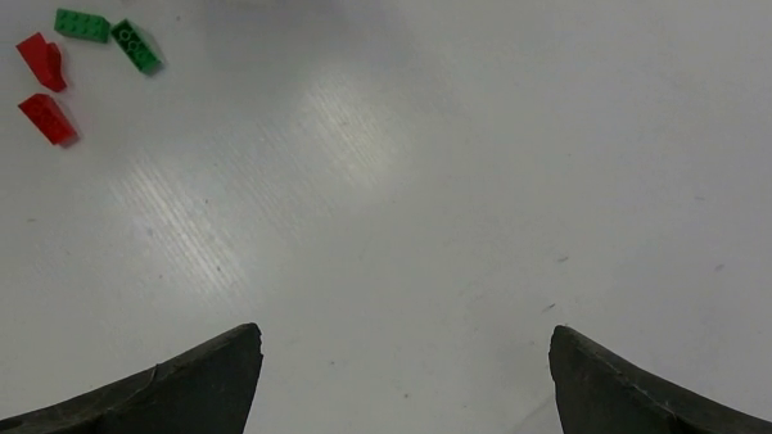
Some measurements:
Q: If someone slid the green brick at (x=81, y=26) farther out on the gripper's same side, would it move left or right as seen by the camera?
A: Left
Q: If the red lego at (x=41, y=109) were moved across to the opposite side of the gripper, which way would it go in the image, right or left?
A: Right
Q: If the gripper moved a little to the right in this view, would it get closer to the red lego at (x=41, y=109)?
A: No
Q: Of the gripper's right or left sides in the wrist camera view, which one has the green brick at (x=81, y=26)?
A: Left
